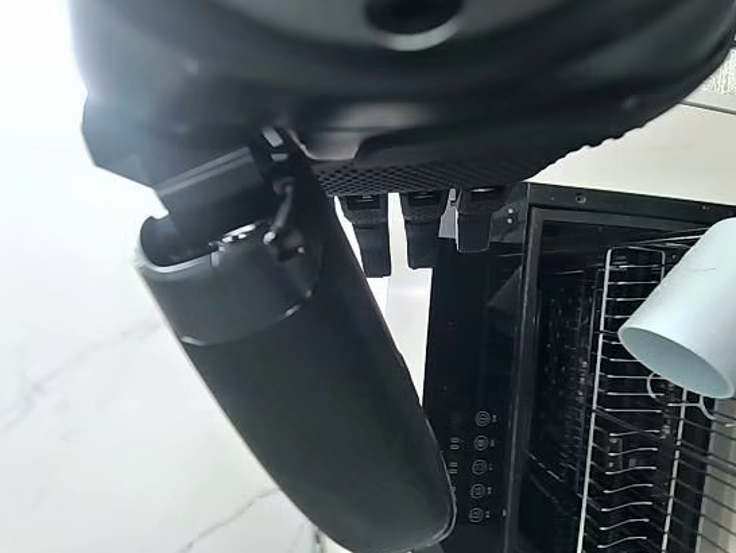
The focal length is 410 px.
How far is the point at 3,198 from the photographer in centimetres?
69.9

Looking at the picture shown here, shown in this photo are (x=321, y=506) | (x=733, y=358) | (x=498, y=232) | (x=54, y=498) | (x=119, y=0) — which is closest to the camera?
(x=119, y=0)

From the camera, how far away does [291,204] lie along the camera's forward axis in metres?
0.06

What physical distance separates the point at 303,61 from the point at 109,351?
0.84 metres

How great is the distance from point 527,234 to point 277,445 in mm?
355

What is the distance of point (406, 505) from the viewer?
0.07 m

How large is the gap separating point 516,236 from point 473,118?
13.43 inches

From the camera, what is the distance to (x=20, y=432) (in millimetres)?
696

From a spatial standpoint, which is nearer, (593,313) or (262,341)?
(262,341)

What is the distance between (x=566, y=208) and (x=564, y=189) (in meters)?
0.02

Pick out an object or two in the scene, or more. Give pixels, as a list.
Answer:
- cup (709, 302)

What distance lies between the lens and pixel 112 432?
72.8 centimetres

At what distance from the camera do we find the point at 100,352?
0.73m

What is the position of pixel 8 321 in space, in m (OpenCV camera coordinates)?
(-0.619, 0.079, 0.697)

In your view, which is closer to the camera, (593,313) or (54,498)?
(593,313)

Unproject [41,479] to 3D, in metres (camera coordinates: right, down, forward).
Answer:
(-0.582, 0.362, 0.702)

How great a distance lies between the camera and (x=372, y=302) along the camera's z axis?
65mm

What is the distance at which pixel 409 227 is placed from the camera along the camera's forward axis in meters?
0.15
